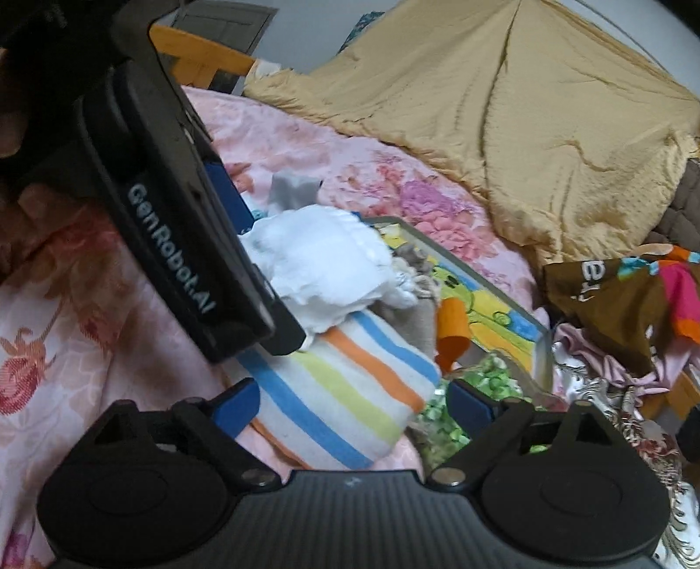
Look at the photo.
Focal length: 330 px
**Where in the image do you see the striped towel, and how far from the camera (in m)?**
(346, 390), 0.165 m

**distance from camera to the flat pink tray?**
not in frame

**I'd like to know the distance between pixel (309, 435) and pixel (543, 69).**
1.254 m

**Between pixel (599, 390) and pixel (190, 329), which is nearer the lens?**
pixel (190, 329)

